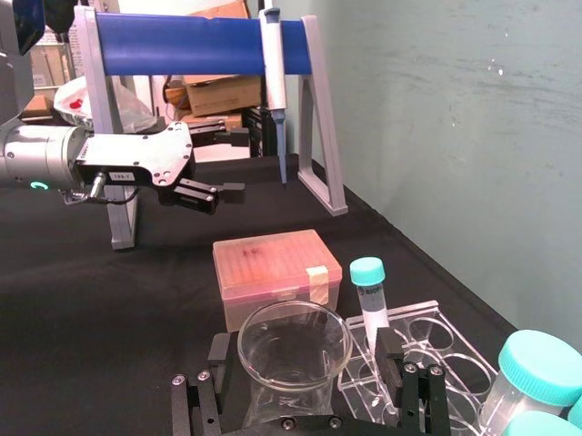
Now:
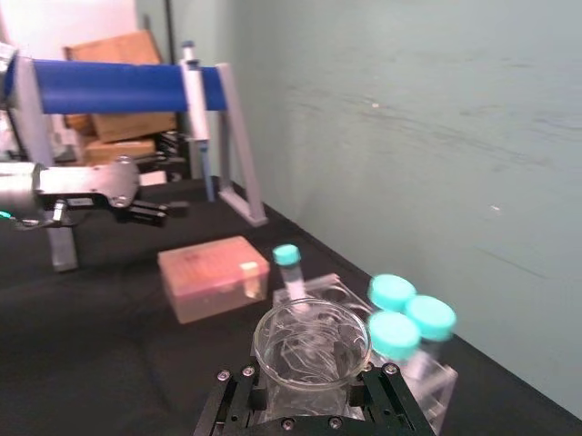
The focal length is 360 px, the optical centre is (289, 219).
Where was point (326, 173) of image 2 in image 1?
[424, 157]
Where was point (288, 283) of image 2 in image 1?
[365, 311]
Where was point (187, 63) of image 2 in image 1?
[267, 14]
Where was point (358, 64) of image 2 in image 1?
[483, 18]
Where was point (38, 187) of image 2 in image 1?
[79, 157]
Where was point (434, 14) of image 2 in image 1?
out of view
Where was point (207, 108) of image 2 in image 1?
[287, 71]
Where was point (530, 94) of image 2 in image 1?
out of view
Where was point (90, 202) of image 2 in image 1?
[132, 177]
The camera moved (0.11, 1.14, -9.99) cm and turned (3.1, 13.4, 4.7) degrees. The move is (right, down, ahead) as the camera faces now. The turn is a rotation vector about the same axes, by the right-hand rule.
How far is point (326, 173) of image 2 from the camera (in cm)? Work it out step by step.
In image 1: (424, 157)
Lens distortion: small
Without the rotation = (424, 157) rotated by (-3.1, -13.4, -4.7) degrees = (329, 173)
Shift in x = 329 - 326 = 3 px, too small to triangulate
Estimated depth ≈ 99.3 cm
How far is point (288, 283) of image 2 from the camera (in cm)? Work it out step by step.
In image 1: (365, 311)
Lens distortion: small
Without the rotation = (365, 311) rotated by (-3.1, -13.4, -4.7) degrees = (288, 327)
Shift in y = 327 - 283 = 44 px
Pixels from centre = 327 - 219 = 108 px
Depth = (focal length × move down - pixels from centre × move ahead) / shift = (360 × 1.14 - 108 × (-9.99)) / 44 = (410.4 - (-1078.92)) / 44 = 1489.32 / 44 = 33.8 cm
